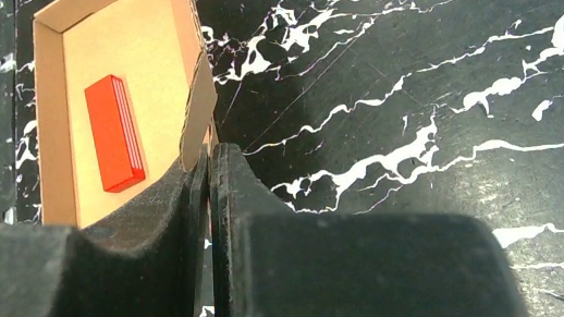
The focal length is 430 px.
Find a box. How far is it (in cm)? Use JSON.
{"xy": [127, 24], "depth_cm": 35.3}
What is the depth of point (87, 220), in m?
0.316
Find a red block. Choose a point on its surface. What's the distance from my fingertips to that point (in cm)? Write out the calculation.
Where the fingertips would meet: pixel (210, 153), depth ≈ 14.9 cm
Red block: pixel (120, 161), depth ≈ 30.3 cm
Forward = object depth - fingertip depth = 30.3 - 14.9 = 15.4 cm
Right of the fingertips ≈ -7.2 cm
Down from the fingertips ≈ 2.3 cm
Total distance = sqrt(forward^2 + right^2 + down^2) = sqrt(15.4^2 + (-7.2)^2 + 2.3^2) = 17.2 cm
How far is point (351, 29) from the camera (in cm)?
26.6
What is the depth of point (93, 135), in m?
0.321
